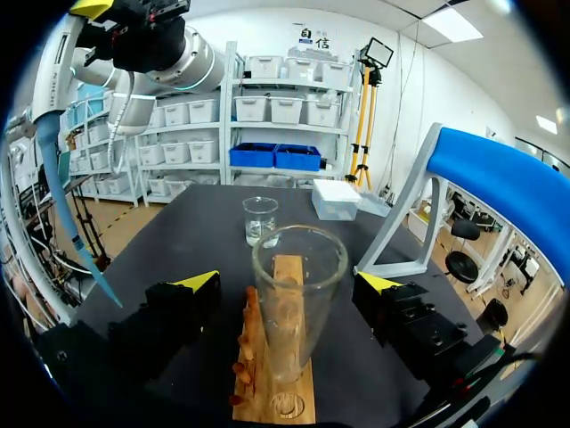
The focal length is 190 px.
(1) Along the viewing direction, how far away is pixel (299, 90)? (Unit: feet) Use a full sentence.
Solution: In this image, the depth of pixel (299, 90) is roughly 5.7 ft.
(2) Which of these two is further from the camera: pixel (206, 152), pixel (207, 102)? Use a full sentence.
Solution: Of the two, pixel (206, 152) and pixel (207, 102), the farther is pixel (206, 152).
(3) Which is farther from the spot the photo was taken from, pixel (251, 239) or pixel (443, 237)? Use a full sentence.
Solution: Between pixel (251, 239) and pixel (443, 237), the one lying at greater depth is pixel (443, 237).
